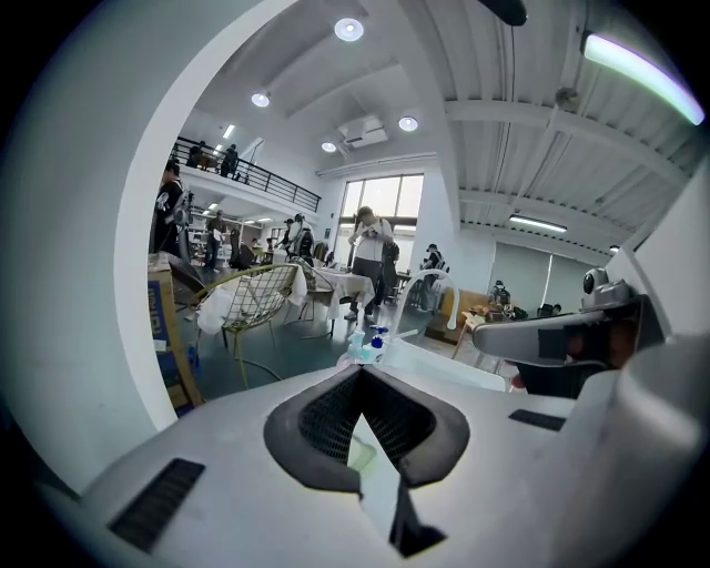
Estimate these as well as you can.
> From where the camera sits, does the surface at (476, 194) lie nearer than the surface at (351, 353)? Yes or no?
no
> Does the surface at (418, 217) appear closer to the camera than the surface at (366, 253) in this picture? Yes or no?
no
> How far does the surface at (421, 326) sit from the surface at (418, 217)?
3.27 meters
> What's the range from the camera to the surface at (447, 361)?
0.58 meters
> Is the surface at (230, 311) located more distant from the camera compared to the surface at (421, 326)? Yes or no?
no
